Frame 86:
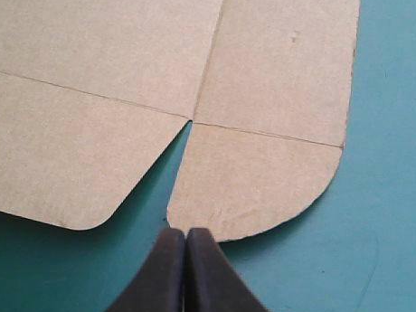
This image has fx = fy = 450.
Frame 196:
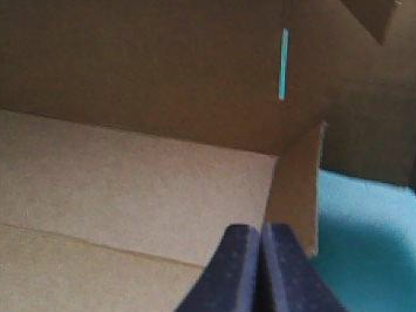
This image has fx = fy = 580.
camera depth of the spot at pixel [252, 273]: 9.8 cm
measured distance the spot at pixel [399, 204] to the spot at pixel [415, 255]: 4.4 cm
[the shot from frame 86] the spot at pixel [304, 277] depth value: 23.4 cm
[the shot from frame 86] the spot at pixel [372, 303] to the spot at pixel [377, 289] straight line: 0.7 cm
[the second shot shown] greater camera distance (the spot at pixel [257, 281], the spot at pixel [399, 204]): the spot at pixel [399, 204]
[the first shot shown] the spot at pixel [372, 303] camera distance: 23.0 cm
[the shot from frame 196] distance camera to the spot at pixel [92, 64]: 38.9 cm
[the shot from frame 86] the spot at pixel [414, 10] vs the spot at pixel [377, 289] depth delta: 6.7 cm
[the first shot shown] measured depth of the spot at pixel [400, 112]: 26.9 cm
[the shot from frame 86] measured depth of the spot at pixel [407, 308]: 22.9 cm
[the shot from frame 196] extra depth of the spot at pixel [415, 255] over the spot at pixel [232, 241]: 28.8 cm
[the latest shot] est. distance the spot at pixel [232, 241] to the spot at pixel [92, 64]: 30.2 cm
